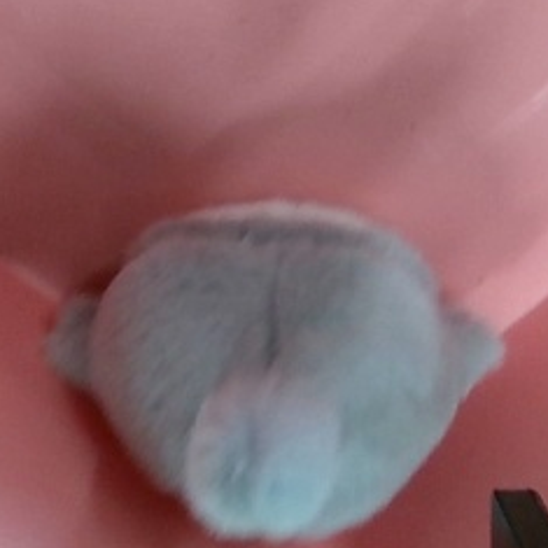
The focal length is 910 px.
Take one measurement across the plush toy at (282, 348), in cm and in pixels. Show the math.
Real span ≈ 8.1 cm
Edges: (150, 475), (399, 239)
Span in pixels = √((399 − 150)² + (475 − 239)²) = 343 px
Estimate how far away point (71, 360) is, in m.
0.24
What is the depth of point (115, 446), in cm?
24.0
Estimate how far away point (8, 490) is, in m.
0.20
